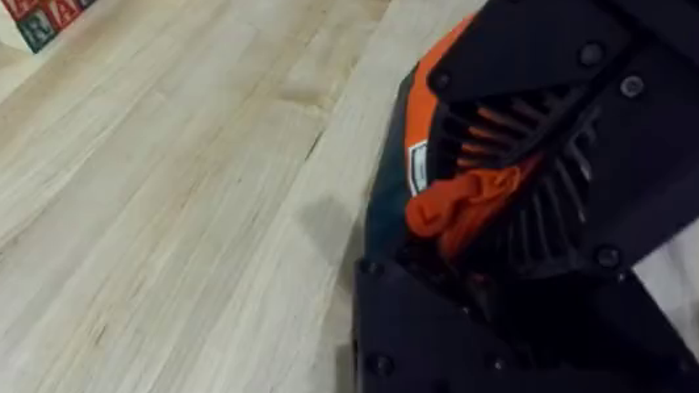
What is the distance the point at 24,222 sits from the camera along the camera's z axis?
11.82 inches

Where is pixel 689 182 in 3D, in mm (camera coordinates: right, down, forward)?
(84, -4, 117)

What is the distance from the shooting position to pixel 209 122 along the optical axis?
0.351 metres

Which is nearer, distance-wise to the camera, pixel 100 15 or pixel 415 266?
pixel 415 266

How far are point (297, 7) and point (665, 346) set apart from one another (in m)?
0.392

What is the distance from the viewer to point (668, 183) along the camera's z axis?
0.120 metres

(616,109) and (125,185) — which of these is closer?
(616,109)

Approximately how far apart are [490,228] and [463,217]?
0.033 feet

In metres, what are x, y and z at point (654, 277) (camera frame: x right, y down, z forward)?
(0.186, 0.050, 0.289)

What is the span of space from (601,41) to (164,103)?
1.025 feet

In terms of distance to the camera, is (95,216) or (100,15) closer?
(95,216)

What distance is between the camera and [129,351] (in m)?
0.257

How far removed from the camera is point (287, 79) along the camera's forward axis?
37.9 cm

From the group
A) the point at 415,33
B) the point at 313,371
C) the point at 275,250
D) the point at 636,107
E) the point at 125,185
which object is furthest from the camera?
the point at 415,33

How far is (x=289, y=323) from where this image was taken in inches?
10.51

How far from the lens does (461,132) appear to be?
0.545 feet

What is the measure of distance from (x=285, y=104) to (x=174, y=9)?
0.156 m

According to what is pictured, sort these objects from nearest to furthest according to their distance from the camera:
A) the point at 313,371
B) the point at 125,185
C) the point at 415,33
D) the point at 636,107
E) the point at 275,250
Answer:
the point at 636,107, the point at 313,371, the point at 275,250, the point at 125,185, the point at 415,33

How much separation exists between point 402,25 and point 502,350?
0.349 metres

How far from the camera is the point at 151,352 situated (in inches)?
10.10

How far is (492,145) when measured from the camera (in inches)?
6.37

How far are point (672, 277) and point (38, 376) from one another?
1.188ft

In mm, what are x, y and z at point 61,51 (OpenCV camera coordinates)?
(-233, -117, 390)
